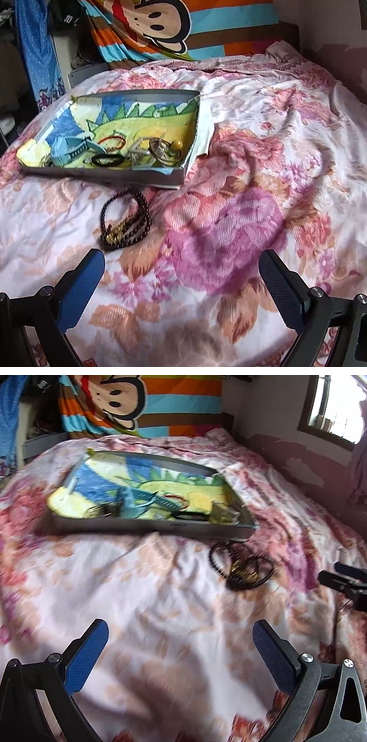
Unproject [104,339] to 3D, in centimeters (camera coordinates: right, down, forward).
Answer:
(-7.1, 13.8, 11.8)

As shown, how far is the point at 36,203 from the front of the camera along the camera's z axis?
0.24 m

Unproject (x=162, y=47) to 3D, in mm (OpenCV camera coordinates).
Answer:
(-151, -1044, 1182)

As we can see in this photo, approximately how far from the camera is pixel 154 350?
4.16 inches

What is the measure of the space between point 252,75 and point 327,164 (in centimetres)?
90.9

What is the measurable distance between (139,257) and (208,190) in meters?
0.11

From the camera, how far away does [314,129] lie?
0.37 meters

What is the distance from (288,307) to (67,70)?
1720 millimetres

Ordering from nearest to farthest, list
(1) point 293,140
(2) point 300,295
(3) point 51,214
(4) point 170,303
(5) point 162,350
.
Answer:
1. (2) point 300,295
2. (5) point 162,350
3. (4) point 170,303
4. (3) point 51,214
5. (1) point 293,140

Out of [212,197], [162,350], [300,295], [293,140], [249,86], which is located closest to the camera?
[300,295]

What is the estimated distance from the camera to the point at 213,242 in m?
0.18

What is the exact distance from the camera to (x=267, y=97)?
502 mm

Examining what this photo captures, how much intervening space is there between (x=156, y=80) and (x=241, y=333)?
0.77m

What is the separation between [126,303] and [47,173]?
0.882ft

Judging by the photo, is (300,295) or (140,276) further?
(140,276)

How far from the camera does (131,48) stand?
43.17 inches

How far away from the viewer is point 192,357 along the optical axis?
98mm

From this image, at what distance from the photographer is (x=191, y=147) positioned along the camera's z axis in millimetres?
265

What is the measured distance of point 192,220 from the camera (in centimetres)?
19.4

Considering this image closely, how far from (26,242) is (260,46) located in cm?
172.5

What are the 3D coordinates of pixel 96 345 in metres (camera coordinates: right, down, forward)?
(-0.079, 0.144, 0.112)

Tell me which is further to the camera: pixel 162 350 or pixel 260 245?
pixel 260 245
